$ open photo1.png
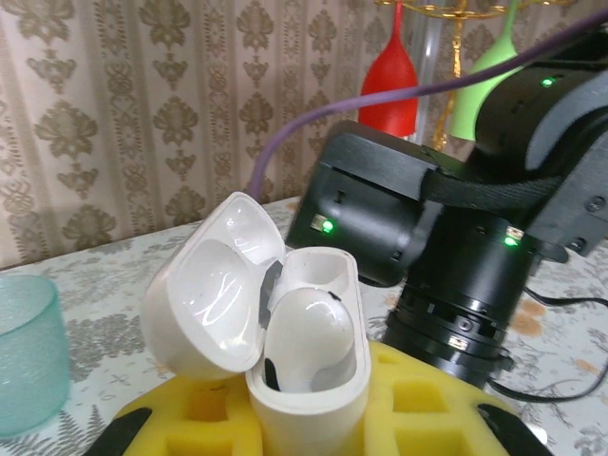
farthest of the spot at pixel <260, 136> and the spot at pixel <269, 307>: the spot at pixel <260, 136>
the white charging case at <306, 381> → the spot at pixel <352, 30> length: 76.2 cm
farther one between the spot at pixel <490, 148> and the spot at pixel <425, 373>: the spot at pixel <490, 148>
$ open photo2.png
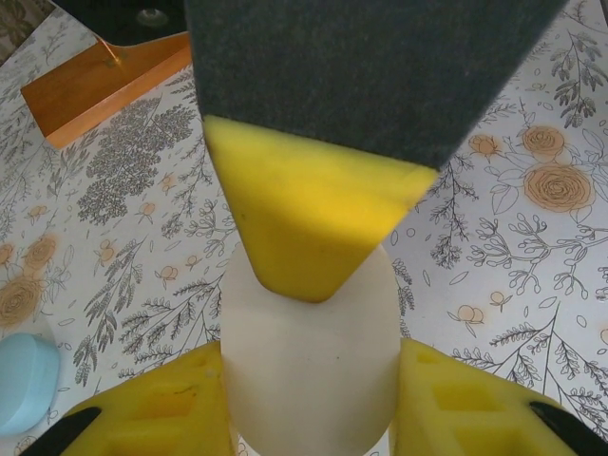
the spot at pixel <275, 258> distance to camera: 6.9 cm
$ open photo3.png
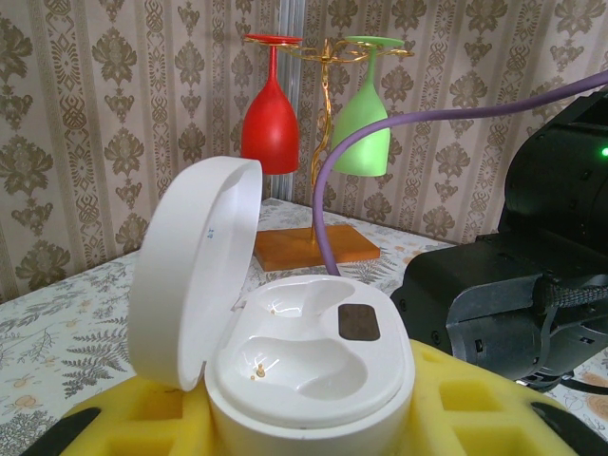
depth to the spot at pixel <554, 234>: 19.3 cm
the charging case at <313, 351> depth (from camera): 6.9 cm
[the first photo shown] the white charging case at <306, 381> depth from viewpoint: 6.2 cm
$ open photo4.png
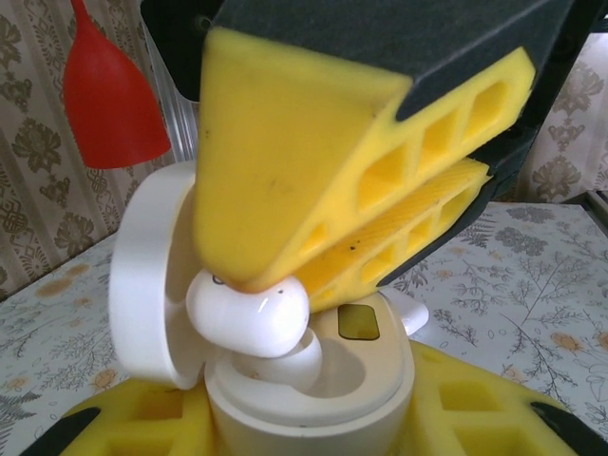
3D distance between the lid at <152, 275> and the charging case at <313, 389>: 3.2 cm
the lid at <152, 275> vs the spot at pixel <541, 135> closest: the lid at <152, 275>
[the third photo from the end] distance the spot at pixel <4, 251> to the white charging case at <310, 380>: 35.6 cm
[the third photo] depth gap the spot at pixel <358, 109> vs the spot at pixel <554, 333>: 28.8 cm
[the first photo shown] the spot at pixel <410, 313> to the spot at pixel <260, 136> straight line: 52.5 cm
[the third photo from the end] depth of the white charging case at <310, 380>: 7.8 cm
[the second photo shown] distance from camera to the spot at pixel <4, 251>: 31.7 cm
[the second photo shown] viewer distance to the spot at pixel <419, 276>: 22.8 cm
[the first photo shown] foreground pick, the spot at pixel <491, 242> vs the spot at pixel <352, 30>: the spot at pixel <491, 242>
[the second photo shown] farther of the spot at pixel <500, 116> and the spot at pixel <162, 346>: the spot at pixel <500, 116>
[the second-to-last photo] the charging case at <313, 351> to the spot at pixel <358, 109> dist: 45.2 cm
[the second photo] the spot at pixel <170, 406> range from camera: 6.8 cm
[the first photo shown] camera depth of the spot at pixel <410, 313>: 18.9 cm
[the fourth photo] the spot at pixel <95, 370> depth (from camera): 33.4 cm
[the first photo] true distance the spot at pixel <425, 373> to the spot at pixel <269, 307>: 3.3 cm
